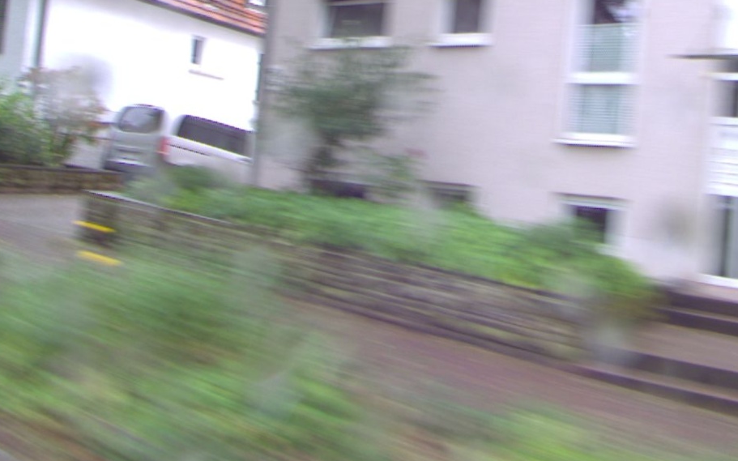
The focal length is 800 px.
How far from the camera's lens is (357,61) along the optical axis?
10.2 m

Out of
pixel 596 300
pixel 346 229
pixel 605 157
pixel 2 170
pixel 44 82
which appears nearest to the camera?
pixel 596 300

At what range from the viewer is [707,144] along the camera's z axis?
870 cm

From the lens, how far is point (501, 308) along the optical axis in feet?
21.7

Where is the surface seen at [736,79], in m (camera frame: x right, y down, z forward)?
(4.15, -1.62, 8.53)

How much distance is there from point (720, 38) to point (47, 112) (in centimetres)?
1261

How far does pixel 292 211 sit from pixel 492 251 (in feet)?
7.53

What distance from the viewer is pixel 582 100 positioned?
9.76 metres

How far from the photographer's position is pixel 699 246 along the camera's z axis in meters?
8.74

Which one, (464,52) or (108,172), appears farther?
(108,172)

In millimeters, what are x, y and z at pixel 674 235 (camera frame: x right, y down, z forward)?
(3529, 62, 8922)

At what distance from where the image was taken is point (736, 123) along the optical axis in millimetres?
8544

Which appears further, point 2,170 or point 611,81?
point 2,170

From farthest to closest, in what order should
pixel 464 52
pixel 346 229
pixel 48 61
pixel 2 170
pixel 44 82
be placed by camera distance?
pixel 48 61
pixel 44 82
pixel 2 170
pixel 464 52
pixel 346 229

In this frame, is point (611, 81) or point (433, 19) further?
point (433, 19)

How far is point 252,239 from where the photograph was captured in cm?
844

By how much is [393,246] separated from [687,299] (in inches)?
119

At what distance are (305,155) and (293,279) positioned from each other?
2008 mm

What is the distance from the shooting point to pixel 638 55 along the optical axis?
920cm

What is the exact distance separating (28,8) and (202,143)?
4.89 m

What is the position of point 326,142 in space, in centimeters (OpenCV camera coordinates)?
(-47, -100, 942)

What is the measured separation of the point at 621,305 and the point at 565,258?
649 mm

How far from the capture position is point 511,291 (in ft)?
21.6
